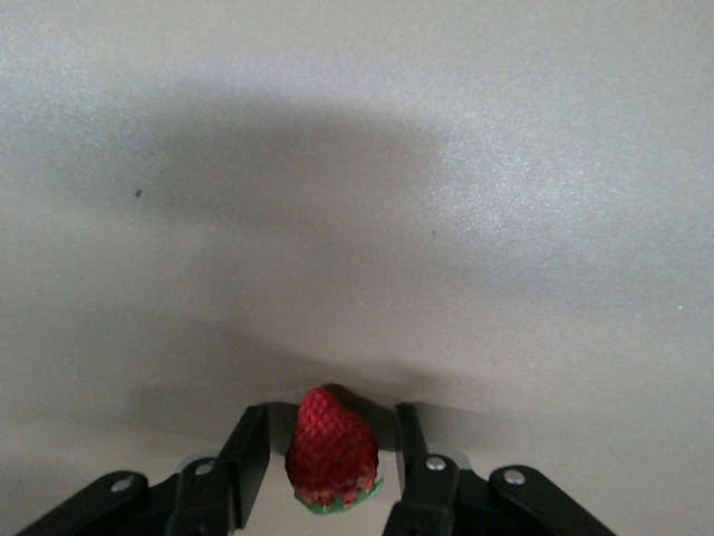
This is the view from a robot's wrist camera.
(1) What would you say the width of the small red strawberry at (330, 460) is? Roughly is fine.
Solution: Around 0.03 m, I'd say.
